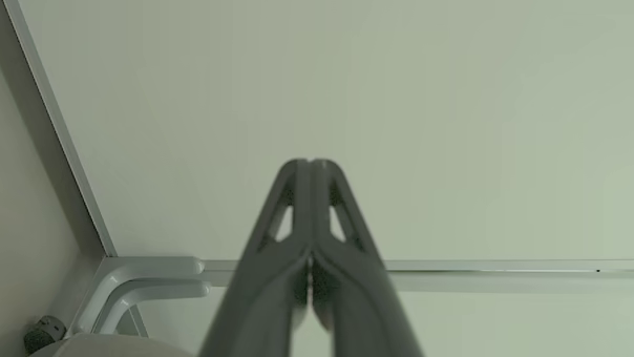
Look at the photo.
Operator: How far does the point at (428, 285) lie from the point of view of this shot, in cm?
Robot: 93.4 cm.
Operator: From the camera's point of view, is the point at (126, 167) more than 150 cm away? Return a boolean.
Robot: False
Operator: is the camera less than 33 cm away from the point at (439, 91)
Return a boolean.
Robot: False
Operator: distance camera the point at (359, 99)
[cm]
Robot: 70.8 cm.
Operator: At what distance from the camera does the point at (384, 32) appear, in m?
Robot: 0.643 m.
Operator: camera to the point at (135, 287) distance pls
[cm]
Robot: 96.2 cm.
